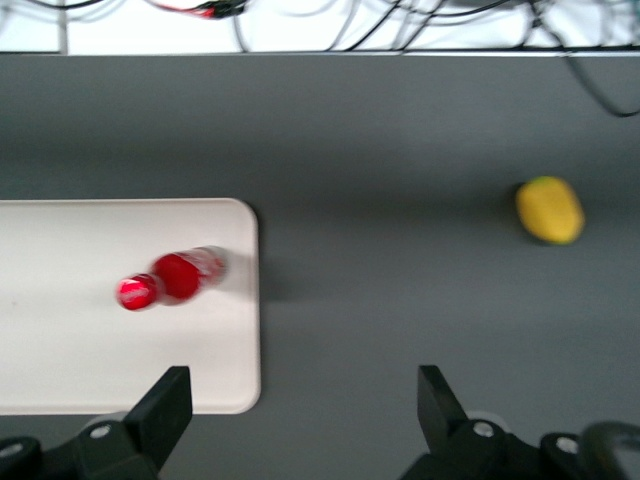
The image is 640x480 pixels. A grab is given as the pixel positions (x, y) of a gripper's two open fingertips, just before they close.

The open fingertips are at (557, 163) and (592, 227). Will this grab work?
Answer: No

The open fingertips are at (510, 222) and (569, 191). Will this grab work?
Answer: Yes

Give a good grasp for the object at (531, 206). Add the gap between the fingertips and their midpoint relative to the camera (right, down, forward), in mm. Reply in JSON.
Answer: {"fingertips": [[526, 177], [556, 245]], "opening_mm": 90, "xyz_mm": [261, -35, 461]}

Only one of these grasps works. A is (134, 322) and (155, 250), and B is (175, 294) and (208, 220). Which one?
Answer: A

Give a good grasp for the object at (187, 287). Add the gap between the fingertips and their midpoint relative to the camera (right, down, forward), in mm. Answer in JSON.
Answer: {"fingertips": [[131, 256], [184, 305]], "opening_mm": 60, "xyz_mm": [-140, 34, 322]}

